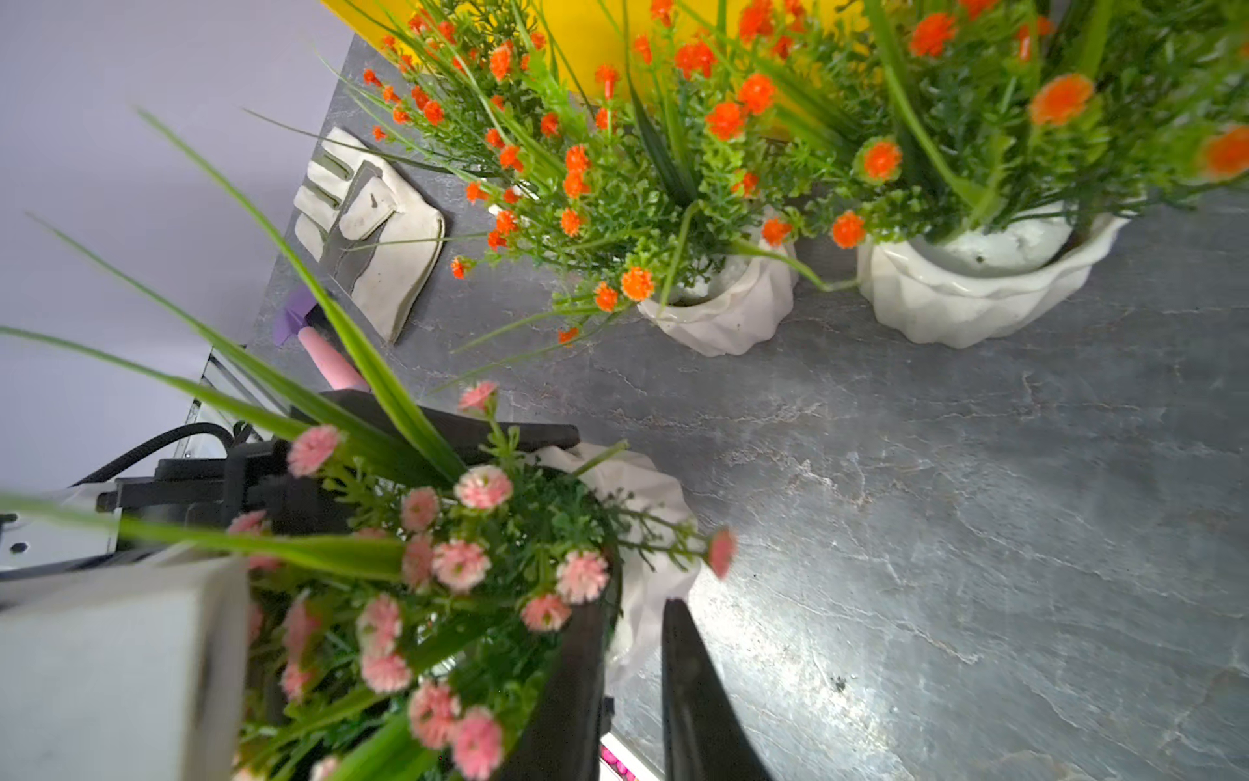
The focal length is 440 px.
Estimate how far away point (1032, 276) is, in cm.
15.6
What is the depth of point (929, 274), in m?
0.170
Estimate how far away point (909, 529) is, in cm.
22.8
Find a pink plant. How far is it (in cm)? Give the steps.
Location: (462, 562)
Edge pixels: (438, 578), (480, 547)
Size in pixels = √((480 - 438)² + (578 - 547)²) = 52 px
True size ≈ 1.2 cm
Depth = focal length × true size / size in pixels = 440 × 1.2 / 52 = 10.2 cm
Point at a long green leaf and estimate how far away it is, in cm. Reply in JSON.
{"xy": [392, 459], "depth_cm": 11.3}
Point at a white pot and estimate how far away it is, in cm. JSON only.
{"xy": [947, 307], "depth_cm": 18.1}
